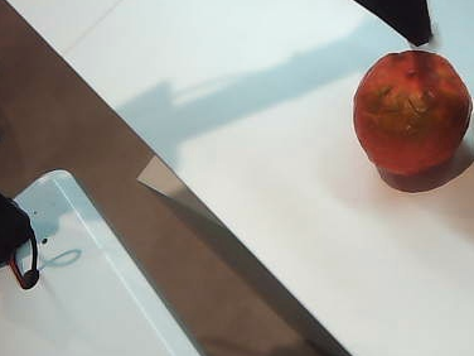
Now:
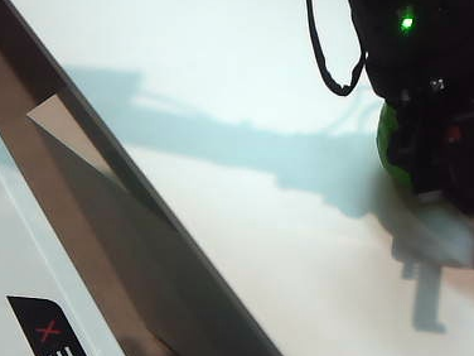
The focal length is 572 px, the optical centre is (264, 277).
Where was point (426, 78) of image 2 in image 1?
moved
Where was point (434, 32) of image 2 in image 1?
moved
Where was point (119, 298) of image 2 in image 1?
[264, 308]
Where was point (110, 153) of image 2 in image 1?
hidden
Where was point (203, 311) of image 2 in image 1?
hidden
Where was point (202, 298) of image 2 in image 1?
hidden
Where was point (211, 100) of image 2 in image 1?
[291, 142]
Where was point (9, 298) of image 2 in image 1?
out of view
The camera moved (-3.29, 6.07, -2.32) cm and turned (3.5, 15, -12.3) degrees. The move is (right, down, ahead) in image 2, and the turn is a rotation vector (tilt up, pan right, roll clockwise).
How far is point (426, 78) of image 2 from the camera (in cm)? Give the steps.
In image 1: it moved, so can't triangulate
Estimated depth ≈ 27.6 cm
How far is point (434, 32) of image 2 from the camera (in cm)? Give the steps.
In image 1: it moved, so can't triangulate
Estimated depth ≈ 26.2 cm
